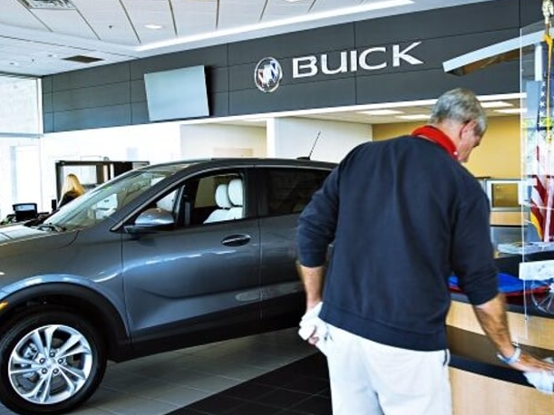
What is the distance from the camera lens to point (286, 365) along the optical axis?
4971mm

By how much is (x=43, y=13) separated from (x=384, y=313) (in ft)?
30.1

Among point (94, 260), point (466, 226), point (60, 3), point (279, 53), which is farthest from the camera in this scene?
point (279, 53)

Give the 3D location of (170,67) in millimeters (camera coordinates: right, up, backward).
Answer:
(-1896, 2478, -12560)

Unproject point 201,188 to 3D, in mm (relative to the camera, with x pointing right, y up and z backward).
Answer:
(-503, 123, -4702)

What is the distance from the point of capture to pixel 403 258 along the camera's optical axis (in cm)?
187

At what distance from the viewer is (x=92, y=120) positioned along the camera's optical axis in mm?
14084

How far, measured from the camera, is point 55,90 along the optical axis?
14829 mm

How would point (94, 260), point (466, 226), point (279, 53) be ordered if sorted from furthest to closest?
point (279, 53) → point (94, 260) → point (466, 226)

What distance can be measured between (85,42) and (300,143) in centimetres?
389

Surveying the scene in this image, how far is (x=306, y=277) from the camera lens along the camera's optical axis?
224cm

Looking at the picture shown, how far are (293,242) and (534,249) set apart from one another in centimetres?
241

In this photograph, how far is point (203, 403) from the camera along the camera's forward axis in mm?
4156

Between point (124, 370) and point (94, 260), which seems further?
point (124, 370)

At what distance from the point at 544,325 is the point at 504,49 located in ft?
6.78

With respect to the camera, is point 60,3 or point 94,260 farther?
point 60,3

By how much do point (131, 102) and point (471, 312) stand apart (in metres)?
11.3

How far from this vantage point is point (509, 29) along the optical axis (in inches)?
349

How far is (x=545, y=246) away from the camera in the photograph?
8.66 feet

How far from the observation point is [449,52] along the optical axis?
9.34 meters

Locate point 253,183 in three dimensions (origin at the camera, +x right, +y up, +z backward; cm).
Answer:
(-17, 17, -493)

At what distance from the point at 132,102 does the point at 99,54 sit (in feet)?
3.47
